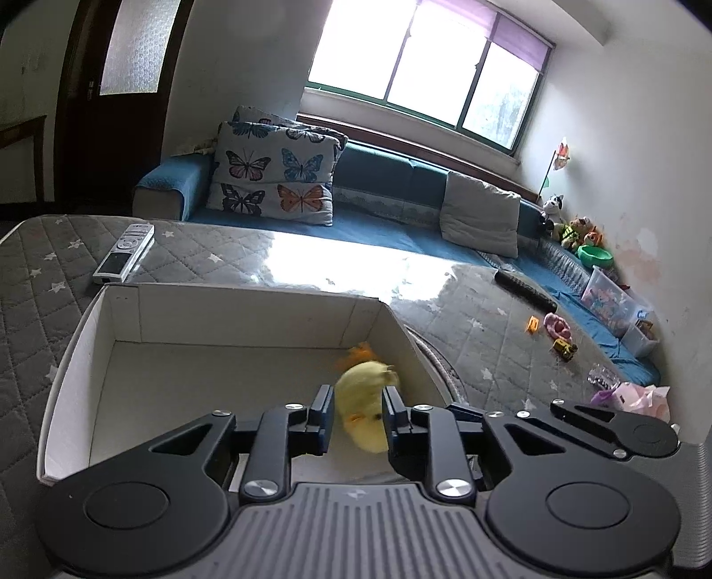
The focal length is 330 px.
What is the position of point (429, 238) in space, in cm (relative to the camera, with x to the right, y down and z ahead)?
(39.5, -42.2, 179.4)

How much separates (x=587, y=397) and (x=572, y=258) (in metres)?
1.883

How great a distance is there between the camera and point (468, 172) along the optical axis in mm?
2212

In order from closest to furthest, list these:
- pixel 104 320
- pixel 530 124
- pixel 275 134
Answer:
pixel 104 320 < pixel 275 134 < pixel 530 124

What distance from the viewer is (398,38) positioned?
6.280 ft

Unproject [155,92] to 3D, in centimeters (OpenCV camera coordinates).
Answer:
(-126.5, -137.5, 141.3)

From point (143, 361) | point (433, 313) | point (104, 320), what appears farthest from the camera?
point (433, 313)

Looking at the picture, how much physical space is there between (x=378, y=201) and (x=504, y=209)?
33.08 inches

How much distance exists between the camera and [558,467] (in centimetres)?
6.0

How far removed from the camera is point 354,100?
210.4 cm

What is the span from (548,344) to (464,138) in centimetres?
244.9

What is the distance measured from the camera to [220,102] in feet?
4.747

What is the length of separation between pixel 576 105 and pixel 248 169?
2546 mm

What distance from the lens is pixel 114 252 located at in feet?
1.172

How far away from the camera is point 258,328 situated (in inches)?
12.20

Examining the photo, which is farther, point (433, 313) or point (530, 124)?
point (530, 124)

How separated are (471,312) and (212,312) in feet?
1.314

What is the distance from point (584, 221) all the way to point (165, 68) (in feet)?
9.639

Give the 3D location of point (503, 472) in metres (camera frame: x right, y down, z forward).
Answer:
(0.035, 0.039, 0.069)

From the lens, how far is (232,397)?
0.866 ft

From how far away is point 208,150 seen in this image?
138.4 cm

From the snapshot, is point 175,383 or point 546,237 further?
point 546,237

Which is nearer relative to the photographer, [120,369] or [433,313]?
[120,369]
